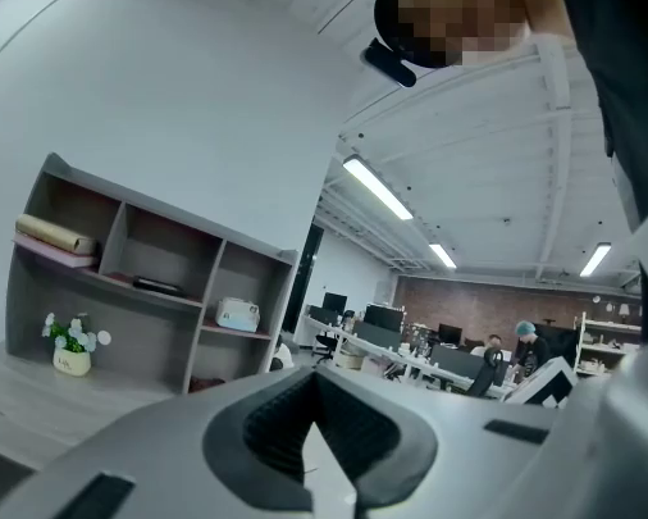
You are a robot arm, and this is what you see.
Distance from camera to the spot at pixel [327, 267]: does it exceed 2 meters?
yep
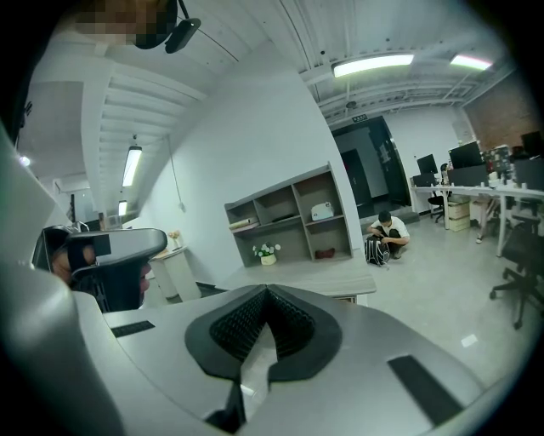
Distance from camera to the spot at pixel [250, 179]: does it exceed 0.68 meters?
yep
